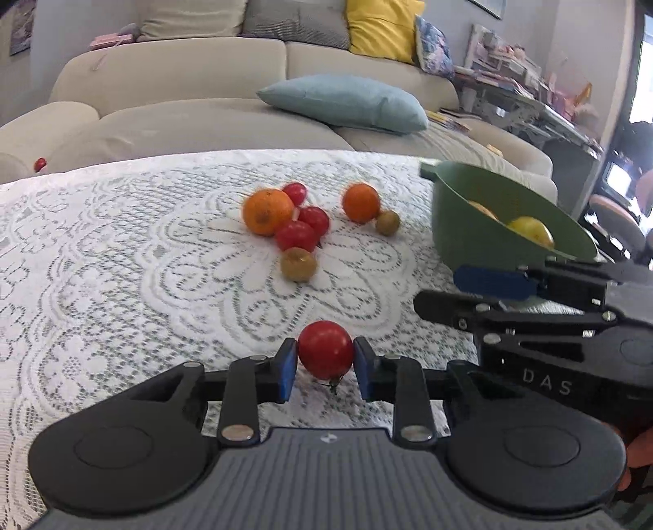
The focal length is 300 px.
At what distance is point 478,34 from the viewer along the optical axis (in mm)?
1298

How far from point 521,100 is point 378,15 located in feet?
2.714

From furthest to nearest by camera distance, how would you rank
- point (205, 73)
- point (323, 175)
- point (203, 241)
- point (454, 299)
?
point (205, 73) > point (323, 175) > point (203, 241) > point (454, 299)

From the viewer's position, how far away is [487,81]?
3.954 feet

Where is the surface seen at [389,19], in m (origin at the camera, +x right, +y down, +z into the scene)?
(0.296, -1.223, 1.070)

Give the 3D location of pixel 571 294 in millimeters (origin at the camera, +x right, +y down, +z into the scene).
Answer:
(140, 13, 134)

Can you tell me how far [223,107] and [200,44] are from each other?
1.686 ft

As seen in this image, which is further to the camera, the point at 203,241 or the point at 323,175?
the point at 323,175

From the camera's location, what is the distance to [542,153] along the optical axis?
1035 millimetres

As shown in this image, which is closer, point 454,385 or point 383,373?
point 454,385

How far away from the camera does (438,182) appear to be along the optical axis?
0.812ft

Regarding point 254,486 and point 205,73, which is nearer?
point 254,486

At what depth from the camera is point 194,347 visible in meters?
0.173

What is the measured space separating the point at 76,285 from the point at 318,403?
21.1 cm

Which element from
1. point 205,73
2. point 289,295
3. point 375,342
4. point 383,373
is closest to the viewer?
point 383,373

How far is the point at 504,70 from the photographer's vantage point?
1375mm

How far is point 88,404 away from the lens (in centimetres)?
12.2

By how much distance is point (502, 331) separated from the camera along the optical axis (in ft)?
0.375

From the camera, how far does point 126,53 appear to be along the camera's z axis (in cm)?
73.4

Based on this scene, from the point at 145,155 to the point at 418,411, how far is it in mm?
565

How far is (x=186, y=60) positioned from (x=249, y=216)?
1.070 meters

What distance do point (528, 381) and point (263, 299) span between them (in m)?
0.177

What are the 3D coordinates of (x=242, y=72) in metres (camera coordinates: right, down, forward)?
(-0.336, -0.779, 0.966)
